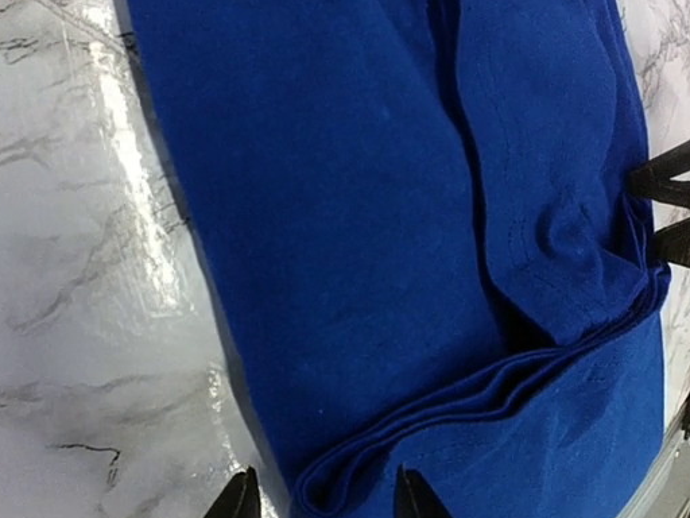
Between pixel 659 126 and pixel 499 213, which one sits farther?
pixel 659 126

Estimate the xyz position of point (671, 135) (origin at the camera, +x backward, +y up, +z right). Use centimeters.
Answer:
(-24.2, 8.1, 21.8)

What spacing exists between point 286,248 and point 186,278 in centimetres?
2.3

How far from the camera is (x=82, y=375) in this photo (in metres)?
0.084

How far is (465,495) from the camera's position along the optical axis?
12.6cm

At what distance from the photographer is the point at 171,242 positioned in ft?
0.303

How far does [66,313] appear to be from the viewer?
8.2cm

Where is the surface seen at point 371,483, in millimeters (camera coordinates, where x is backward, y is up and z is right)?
(-98, -53, 7)

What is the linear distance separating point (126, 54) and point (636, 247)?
193mm

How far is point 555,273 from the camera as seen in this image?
130mm

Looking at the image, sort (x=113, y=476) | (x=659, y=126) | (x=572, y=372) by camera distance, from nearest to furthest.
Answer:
1. (x=113, y=476)
2. (x=572, y=372)
3. (x=659, y=126)

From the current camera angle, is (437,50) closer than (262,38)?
No

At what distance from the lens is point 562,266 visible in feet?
0.433

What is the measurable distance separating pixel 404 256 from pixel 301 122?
0.039 meters

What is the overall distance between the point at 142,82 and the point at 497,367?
0.361 ft

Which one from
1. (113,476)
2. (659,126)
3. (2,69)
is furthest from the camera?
(659,126)

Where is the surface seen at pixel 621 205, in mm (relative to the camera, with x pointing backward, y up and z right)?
(-179, 24, 126)

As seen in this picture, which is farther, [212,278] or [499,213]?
[499,213]

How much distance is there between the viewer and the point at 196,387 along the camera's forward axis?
99 mm

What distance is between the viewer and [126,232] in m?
0.087

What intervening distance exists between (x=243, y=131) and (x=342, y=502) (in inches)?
3.43

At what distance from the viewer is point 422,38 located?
0.349 ft
